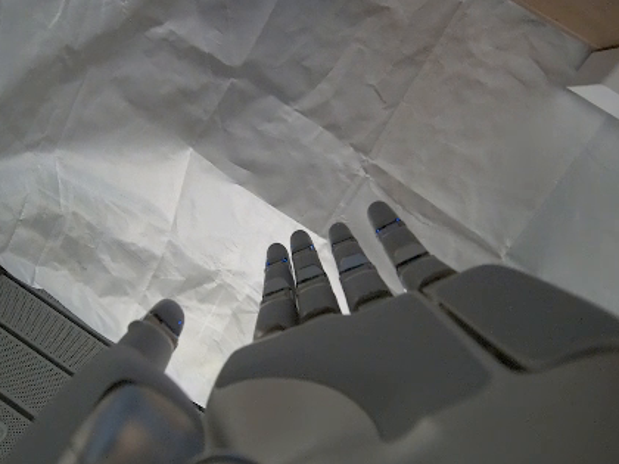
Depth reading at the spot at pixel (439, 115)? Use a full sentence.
The camera is separated from the spot at pixel (439, 115) by 48.8 cm.
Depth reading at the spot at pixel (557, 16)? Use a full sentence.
The camera is separated from the spot at pixel (557, 16) by 44.6 cm.
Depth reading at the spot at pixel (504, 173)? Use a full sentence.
The camera is separated from the spot at pixel (504, 173) by 50.0 cm.
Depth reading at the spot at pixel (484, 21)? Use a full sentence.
The camera is separated from the spot at pixel (484, 21) by 48.1 cm.
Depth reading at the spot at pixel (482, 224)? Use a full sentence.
The camera is separated from the spot at pixel (482, 224) by 50.7 cm.
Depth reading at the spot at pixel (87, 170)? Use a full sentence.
The camera is separated from the spot at pixel (87, 170) by 54.2 cm.
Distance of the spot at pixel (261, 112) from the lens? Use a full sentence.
From the lens, the spot at pixel (261, 112) is about 48.8 cm away.
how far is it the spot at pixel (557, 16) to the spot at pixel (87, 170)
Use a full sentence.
The direct distance between the spot at pixel (557, 16) and the spot at pixel (87, 170) works out to 71.8 cm.
